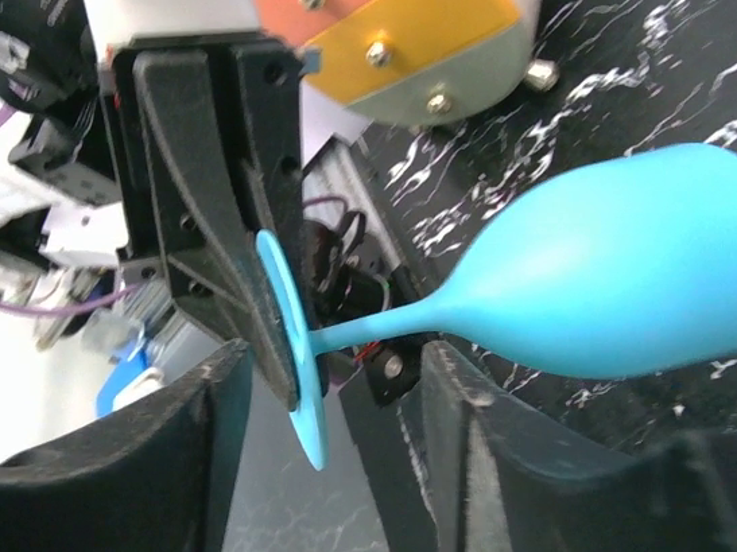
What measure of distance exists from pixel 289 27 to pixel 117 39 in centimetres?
33.4

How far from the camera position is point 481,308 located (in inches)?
7.46

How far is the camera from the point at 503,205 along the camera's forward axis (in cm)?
51.4

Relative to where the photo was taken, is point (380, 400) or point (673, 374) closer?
point (673, 374)

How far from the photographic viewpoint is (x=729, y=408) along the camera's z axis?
326 millimetres

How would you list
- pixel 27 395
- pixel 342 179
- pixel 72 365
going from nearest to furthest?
pixel 342 179
pixel 72 365
pixel 27 395

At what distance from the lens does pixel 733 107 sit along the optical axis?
0.39m

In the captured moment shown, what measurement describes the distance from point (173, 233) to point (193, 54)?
0.06 meters

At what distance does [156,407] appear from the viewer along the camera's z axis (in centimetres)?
9.7

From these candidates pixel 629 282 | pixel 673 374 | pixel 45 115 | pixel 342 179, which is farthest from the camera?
pixel 342 179

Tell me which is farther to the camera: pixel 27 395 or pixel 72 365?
pixel 27 395

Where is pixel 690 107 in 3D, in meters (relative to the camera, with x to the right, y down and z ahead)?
(0.229, -0.120, 0.415)

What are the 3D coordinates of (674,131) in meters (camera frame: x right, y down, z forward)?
(0.218, -0.103, 0.417)

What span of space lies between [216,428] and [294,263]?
9.7cm

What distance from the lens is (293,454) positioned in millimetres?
601

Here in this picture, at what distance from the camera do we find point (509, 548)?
0.227 ft

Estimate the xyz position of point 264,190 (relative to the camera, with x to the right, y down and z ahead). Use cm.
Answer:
(-3.6, -2.9, 20.2)

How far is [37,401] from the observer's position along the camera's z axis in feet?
4.64

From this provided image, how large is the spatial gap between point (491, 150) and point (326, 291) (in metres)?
0.21

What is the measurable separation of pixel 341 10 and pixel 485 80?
13.6 centimetres

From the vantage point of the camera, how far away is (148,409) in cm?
9.7

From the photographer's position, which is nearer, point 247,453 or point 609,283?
point 609,283

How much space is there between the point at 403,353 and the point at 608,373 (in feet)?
1.13
